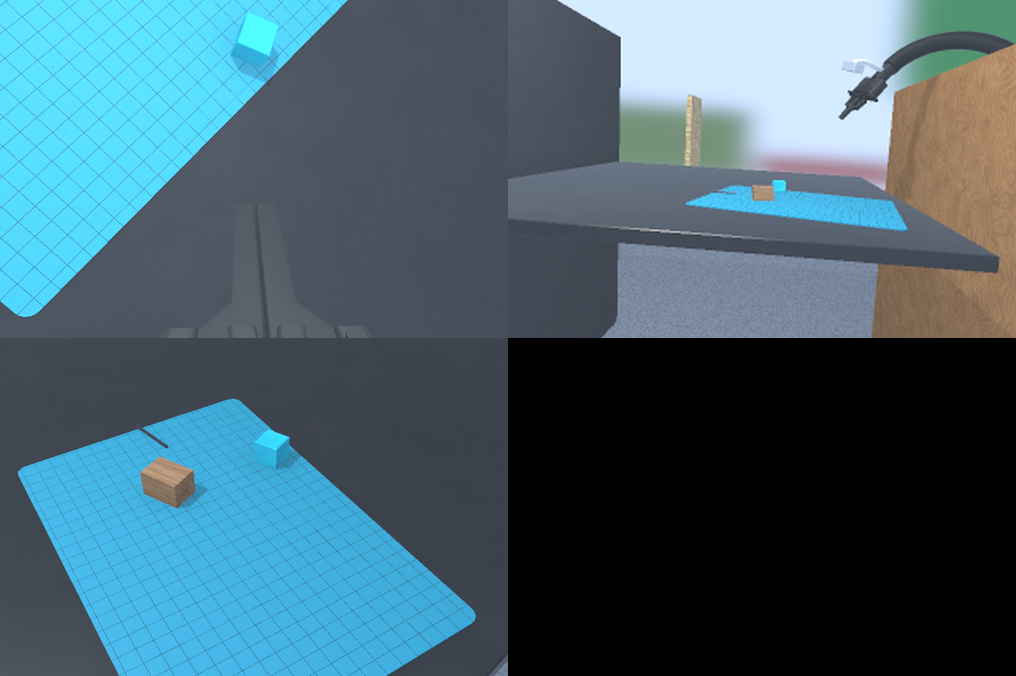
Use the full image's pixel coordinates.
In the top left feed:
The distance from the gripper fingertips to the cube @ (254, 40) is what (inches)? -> 9.9 in
